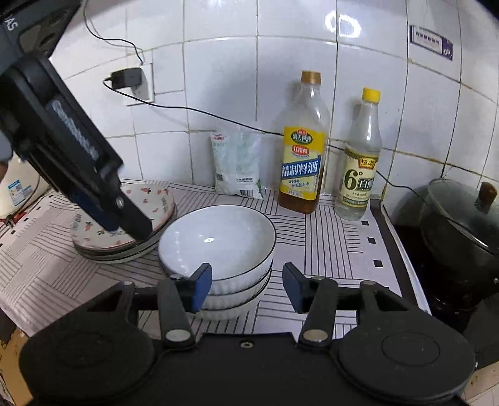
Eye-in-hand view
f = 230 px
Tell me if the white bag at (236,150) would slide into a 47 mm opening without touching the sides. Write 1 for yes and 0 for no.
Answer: 0
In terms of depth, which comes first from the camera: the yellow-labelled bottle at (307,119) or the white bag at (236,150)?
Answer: yellow-labelled bottle
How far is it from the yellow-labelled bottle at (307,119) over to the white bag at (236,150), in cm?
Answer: 15.3
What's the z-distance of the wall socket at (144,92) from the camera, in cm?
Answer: 43.6
